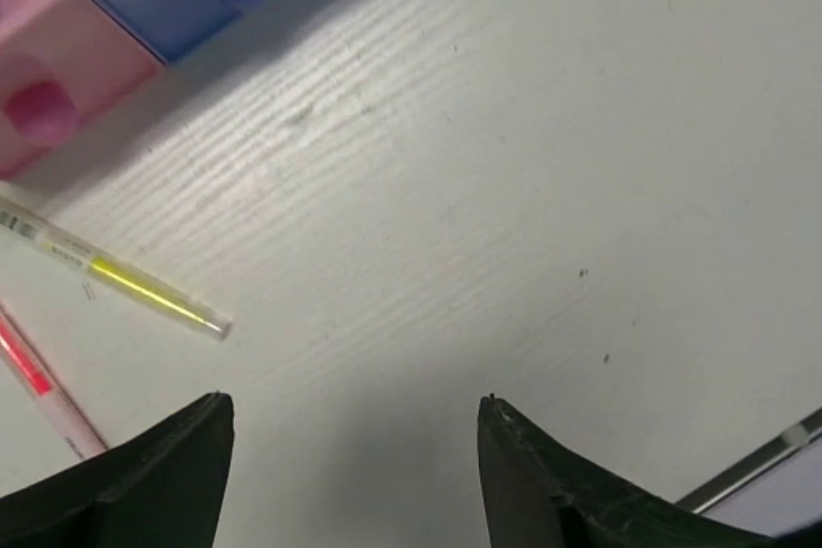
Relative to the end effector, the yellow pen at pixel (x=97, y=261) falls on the left.
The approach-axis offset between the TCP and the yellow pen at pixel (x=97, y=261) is 0.089 meters.
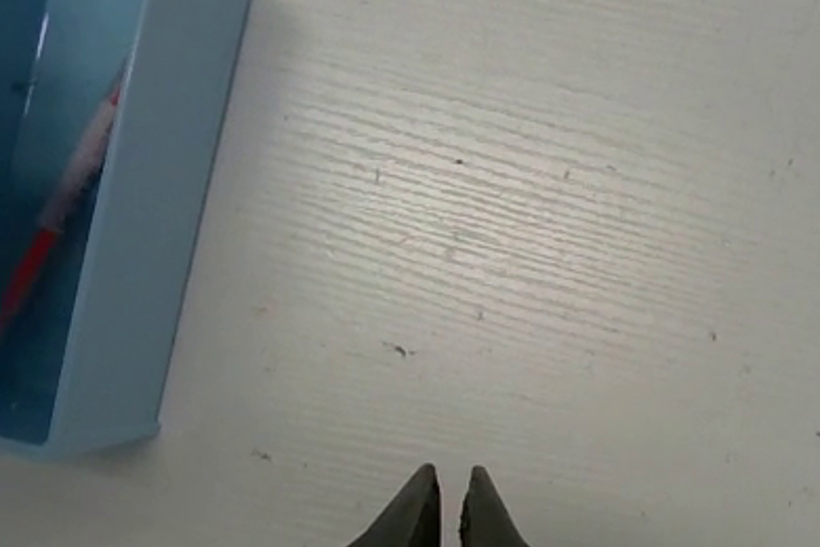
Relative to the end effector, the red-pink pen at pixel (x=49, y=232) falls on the left.
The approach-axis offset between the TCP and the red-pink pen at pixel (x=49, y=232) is 0.145 meters.
